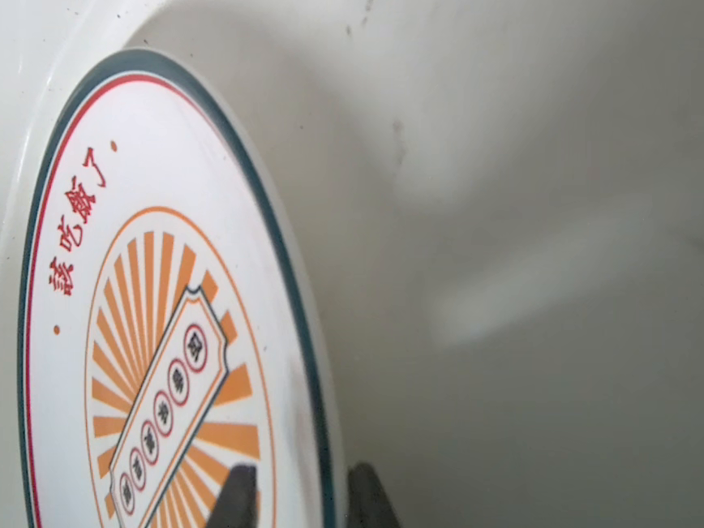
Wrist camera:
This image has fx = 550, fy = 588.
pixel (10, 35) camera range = 168 millimeters.
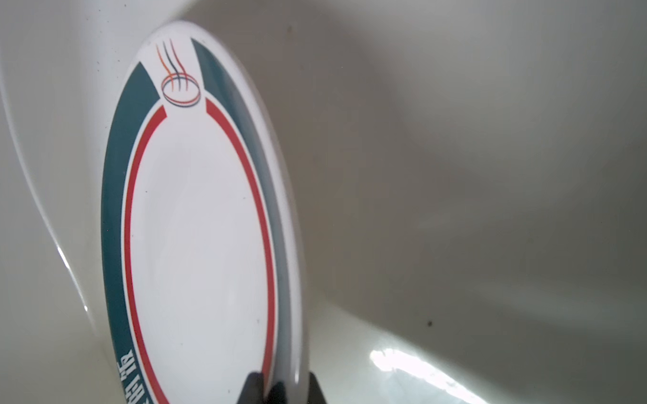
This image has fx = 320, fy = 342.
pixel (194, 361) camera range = 144 millimeters.
